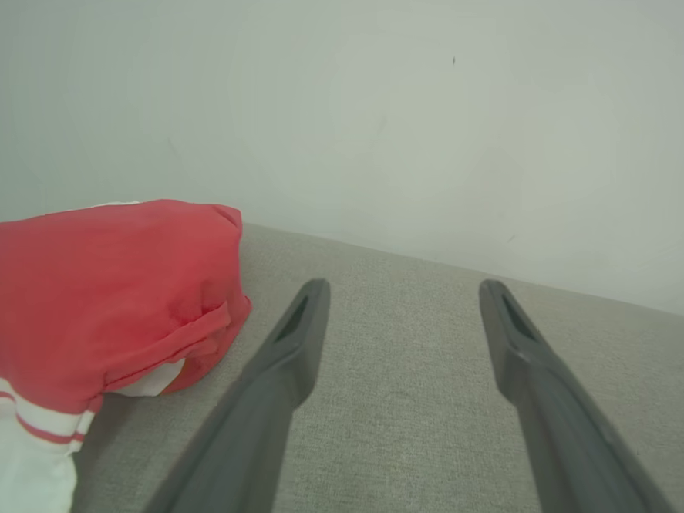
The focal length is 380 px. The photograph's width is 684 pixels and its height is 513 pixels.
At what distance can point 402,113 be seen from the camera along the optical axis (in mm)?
572

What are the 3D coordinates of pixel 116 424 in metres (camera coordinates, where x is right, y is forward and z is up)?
(-0.131, 0.222, -0.098)

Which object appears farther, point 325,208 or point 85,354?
point 325,208

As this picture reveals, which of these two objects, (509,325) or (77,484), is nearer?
(509,325)

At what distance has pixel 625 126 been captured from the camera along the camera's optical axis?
1.753 ft

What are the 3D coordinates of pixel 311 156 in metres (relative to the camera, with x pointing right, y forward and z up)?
(-0.048, 0.615, 0.160)

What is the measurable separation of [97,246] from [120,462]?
13.0cm

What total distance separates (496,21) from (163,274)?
54.7 cm

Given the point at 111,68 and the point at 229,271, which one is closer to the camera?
the point at 229,271

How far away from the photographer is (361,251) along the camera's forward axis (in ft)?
1.52

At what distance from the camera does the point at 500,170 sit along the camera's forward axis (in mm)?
586

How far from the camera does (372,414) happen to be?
0.24m

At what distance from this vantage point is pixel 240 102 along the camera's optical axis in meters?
0.60

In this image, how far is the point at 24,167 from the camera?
67.9 cm

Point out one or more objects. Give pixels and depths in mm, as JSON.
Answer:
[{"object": "garment", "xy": [73, 309], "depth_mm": 211}]

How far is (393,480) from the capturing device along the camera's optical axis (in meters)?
0.21

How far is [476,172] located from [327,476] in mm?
520

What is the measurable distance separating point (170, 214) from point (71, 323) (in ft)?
0.32
